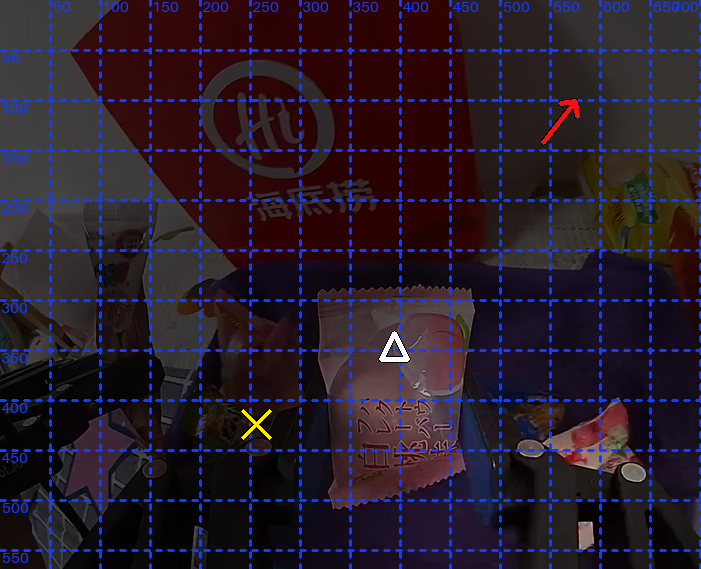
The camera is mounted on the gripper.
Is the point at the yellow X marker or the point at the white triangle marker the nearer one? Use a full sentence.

When the point at the yellow X marker and the point at the white triangle marker are compared by distance to the camera, the closer is the point at the white triangle marker.

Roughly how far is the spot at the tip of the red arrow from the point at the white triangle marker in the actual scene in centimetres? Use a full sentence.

The segment joining the spot at the tip of the red arrow and the point at the white triangle marker has a length of 28.8 centimeters.

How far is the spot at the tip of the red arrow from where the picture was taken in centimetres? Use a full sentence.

The camera's distance to the spot at the tip of the red arrow comes out to 23.4 centimeters.

